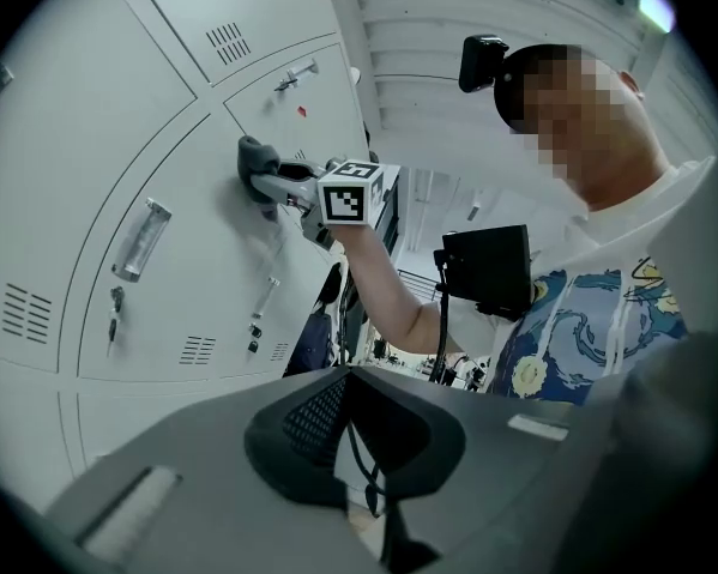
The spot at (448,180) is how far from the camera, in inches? around 145.3 inches
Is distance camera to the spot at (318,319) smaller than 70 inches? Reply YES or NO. YES
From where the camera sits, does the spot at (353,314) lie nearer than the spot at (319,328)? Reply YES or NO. NO
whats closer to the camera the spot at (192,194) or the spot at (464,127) the spot at (192,194)
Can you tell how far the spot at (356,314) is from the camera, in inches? around 53.4 inches
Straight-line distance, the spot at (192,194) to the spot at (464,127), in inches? around 75.9 inches
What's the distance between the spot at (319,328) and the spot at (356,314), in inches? around 16.2 inches
